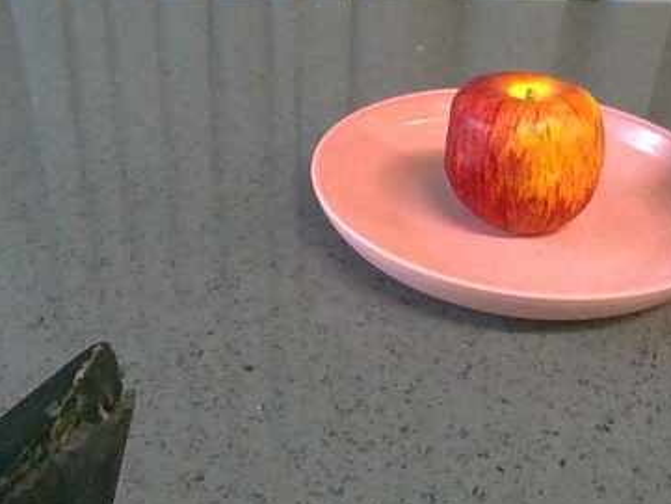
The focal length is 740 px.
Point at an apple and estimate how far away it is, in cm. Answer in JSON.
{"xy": [521, 151], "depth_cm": 29.3}
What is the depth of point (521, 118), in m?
0.294
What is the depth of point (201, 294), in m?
0.299
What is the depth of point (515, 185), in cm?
29.9
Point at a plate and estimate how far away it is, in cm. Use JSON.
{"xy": [391, 207], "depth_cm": 35.1}
